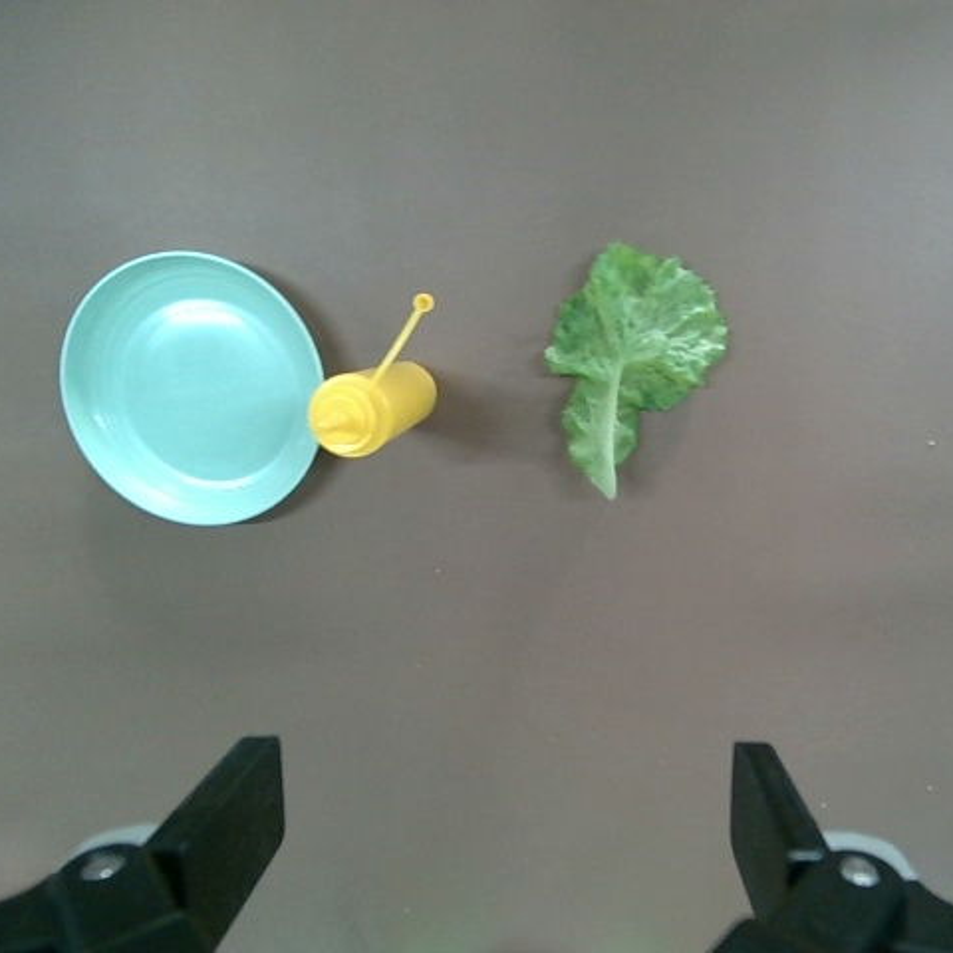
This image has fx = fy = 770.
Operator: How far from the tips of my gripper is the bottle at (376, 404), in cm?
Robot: Looks like 30.1 cm.
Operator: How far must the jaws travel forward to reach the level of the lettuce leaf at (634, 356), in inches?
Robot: Looks like 15.2 in.
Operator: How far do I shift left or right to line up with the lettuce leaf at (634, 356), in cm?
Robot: Close to 6.3 cm to the right.
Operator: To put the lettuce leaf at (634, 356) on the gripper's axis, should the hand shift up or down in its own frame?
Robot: Go up.
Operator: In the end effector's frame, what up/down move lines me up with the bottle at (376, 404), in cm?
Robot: It's 7.1 cm up in the gripper's frame.
